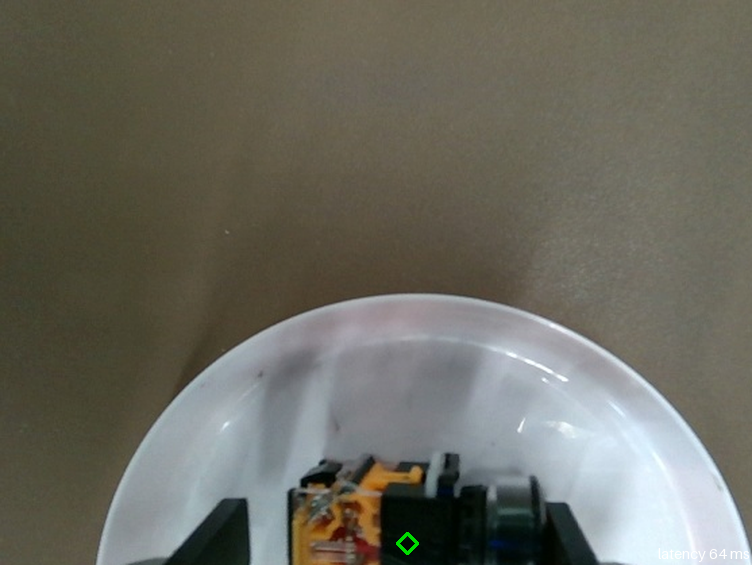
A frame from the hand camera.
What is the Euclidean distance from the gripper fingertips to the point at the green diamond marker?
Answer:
3.2 centimeters, roughly.
